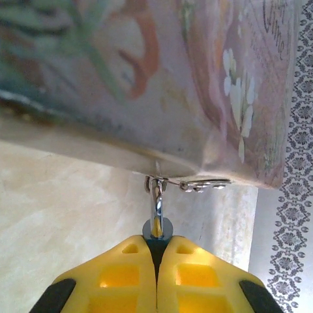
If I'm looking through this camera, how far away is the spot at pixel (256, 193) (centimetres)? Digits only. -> 56.3
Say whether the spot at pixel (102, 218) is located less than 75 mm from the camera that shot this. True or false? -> false
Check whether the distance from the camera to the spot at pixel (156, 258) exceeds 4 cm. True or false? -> true
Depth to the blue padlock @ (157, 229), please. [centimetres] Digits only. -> 9.1
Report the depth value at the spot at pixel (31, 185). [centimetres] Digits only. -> 11.6
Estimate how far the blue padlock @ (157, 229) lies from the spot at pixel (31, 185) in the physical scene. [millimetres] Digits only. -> 64
